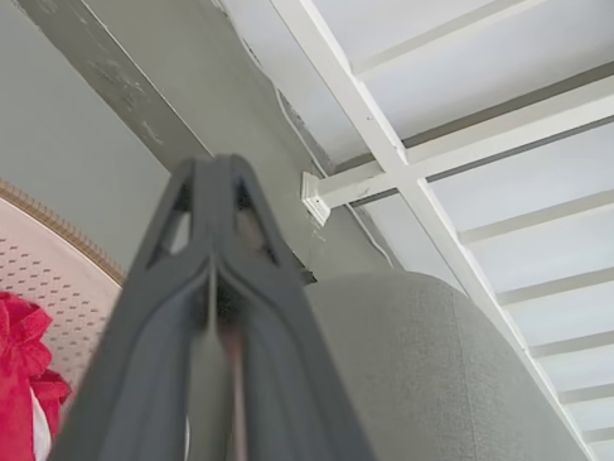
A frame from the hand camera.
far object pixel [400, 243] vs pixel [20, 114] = Pixel [400, 243].
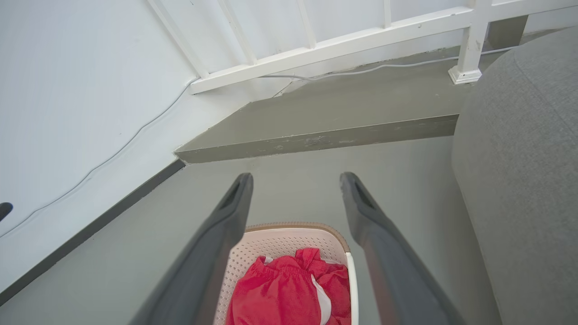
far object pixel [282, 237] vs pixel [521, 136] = Pixel [282, 237].
